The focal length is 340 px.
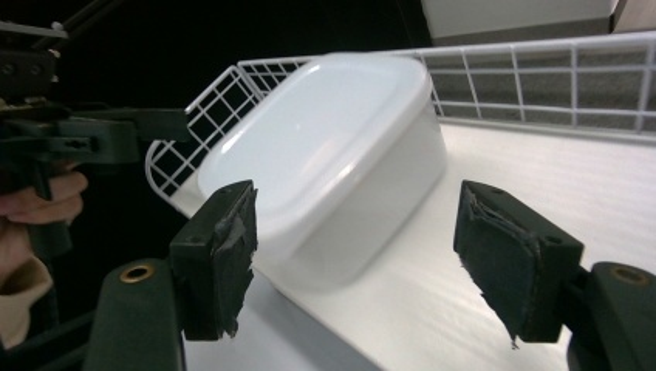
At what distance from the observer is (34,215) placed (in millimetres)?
266

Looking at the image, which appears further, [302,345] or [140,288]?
[302,345]

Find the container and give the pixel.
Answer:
[325, 155]

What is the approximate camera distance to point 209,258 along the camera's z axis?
0.068 m

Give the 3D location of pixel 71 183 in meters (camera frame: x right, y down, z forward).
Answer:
(-0.208, -0.002, 0.272)

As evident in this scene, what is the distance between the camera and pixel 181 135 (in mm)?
255

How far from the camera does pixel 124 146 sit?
0.193 meters

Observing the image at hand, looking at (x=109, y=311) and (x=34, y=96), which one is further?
(x=34, y=96)

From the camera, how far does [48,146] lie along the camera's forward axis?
18.9 centimetres

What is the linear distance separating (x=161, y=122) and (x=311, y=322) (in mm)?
288

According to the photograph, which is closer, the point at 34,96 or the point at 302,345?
the point at 34,96

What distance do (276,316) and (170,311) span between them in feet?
1.356

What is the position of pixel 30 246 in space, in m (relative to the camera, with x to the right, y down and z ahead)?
(-0.257, 0.053, 0.289)

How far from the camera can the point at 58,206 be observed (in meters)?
0.274

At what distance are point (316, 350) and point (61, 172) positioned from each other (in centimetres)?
30.6

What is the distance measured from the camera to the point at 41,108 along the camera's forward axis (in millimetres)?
232

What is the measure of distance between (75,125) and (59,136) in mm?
12

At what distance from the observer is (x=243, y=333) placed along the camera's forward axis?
0.447 meters
